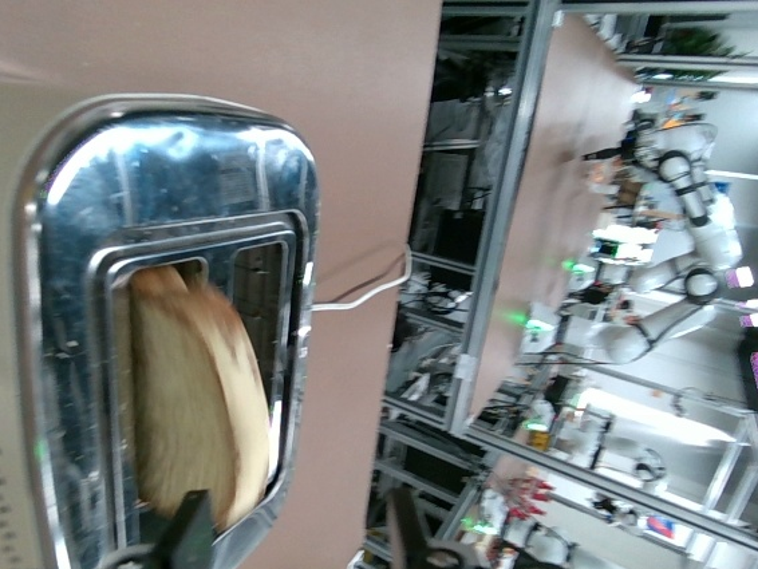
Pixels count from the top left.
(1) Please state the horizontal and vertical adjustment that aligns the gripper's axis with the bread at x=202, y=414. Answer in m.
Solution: left by 0.04 metres, up by 0.02 metres
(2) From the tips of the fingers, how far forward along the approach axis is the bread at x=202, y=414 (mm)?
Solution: 34 millimetres
